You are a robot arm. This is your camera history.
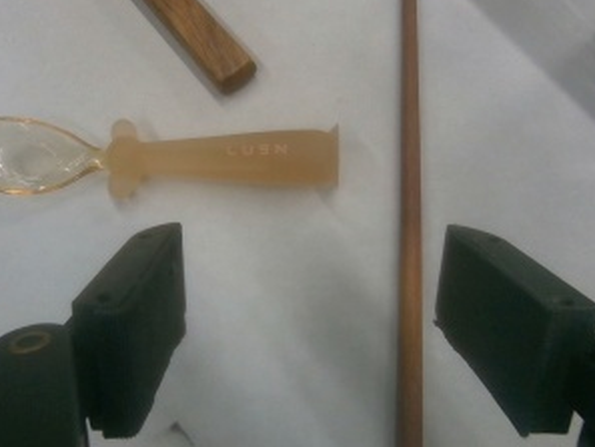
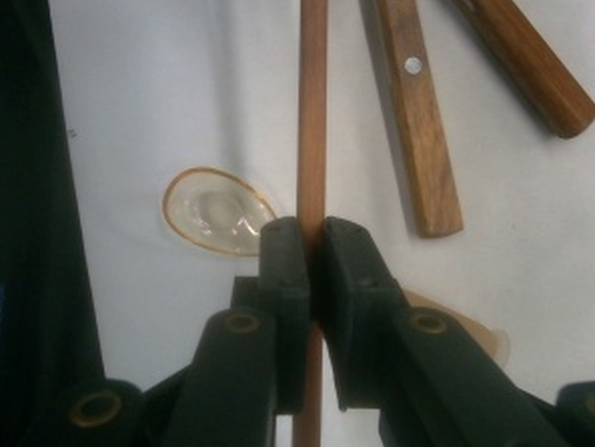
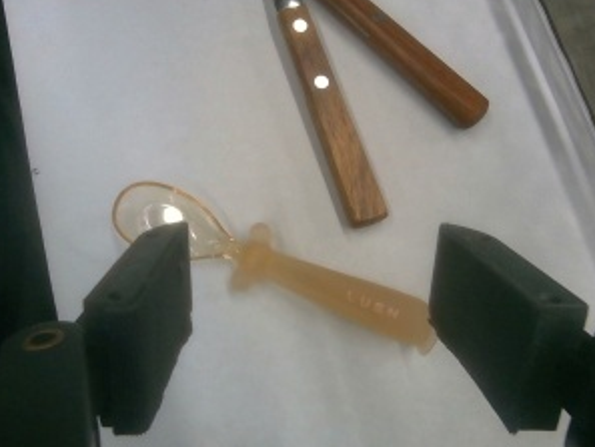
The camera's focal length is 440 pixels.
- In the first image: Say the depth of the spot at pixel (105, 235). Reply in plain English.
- Roughly 14.9 cm.
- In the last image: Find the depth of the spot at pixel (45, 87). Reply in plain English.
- 17.8 cm, roughly.
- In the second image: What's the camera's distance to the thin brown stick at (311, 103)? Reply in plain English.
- 8.4 cm.
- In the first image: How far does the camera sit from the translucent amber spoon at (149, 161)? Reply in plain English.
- 14.4 cm.
